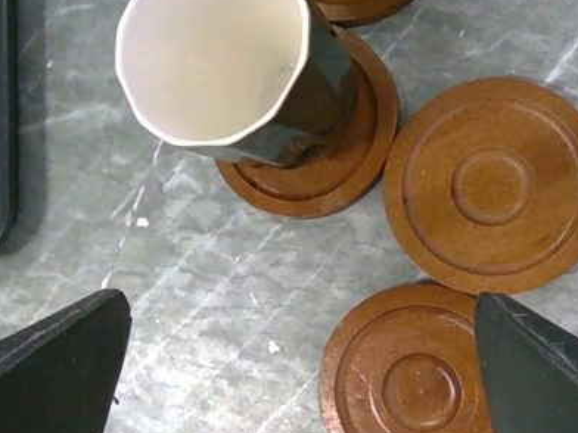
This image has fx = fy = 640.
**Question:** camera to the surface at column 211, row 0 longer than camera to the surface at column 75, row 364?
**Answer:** Yes.

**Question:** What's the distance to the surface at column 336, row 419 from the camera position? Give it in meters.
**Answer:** 0.335 m.

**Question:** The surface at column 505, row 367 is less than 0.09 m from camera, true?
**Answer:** No.

